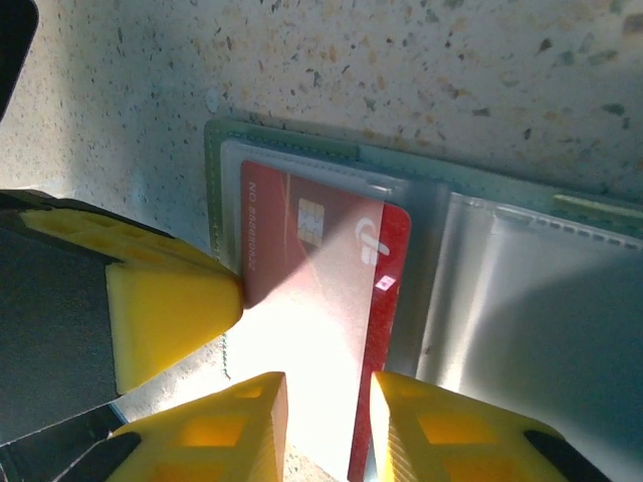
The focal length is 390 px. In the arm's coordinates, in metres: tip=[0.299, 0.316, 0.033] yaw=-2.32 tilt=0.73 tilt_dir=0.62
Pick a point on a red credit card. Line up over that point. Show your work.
Red credit card: at (322, 242)
Where the gripper would land: (359, 367)
Offset right in the image ≈ -0.012 m
Offset up in the image ≈ 0.032 m
Image right, in the arm's axes = (cos(yaw), sin(yaw)) = (cos(-2.32), sin(-2.32)) = (-0.681, -0.732)
Image up, in the arm's axes = (-sin(yaw), cos(yaw)) = (0.732, -0.681)
Move = offset right × image right + offset up × image up = -0.012 × (-0.681, -0.732) + 0.032 × (0.732, -0.681) = (0.032, -0.013) m
Goal = tip + move = (0.299, 0.316) + (0.032, -0.013) = (0.331, 0.303) m
Distance to move = √(0.032² + (-0.013)²) = 0.035 m
Already lined up (within 0.02 m)? 0.035 ≥ 0.02, so no
